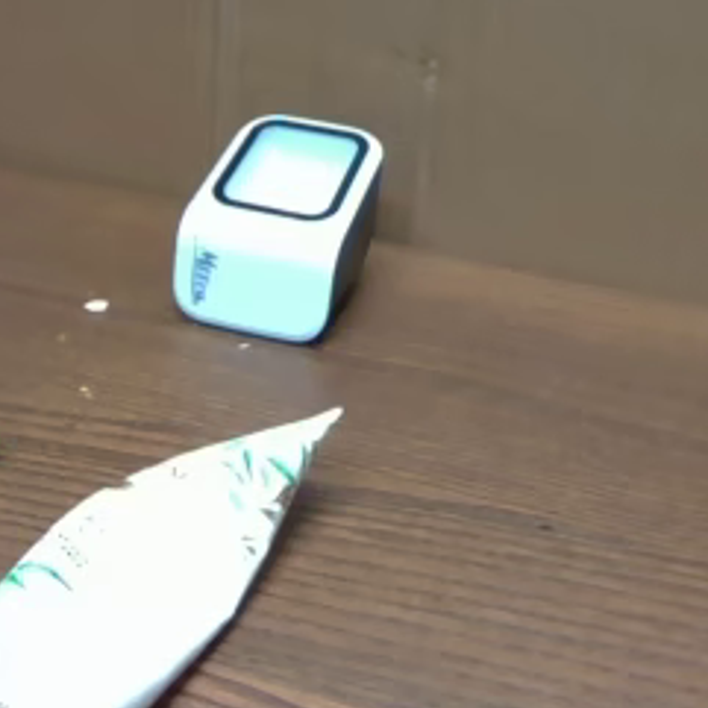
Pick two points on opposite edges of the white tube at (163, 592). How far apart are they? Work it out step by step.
True size ≈ 6.1 cm
Edge pixels: (77, 510), (211, 637)
Size in pixels = √((211 − 77)² + (637 − 510)²) = 185 px
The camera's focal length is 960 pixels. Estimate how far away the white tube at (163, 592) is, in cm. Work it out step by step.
Distance from the camera = focal length × true size / size in pixels = 960 × 6.1 / 185 = 31.7 cm
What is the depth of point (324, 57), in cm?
63.5
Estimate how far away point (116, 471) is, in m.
0.404
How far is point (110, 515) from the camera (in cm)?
31.7
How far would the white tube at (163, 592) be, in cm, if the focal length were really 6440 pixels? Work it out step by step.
Distance from the camera = focal length × true size / size in pixels = 6440 × 6.1 / 185 = 212.3 cm
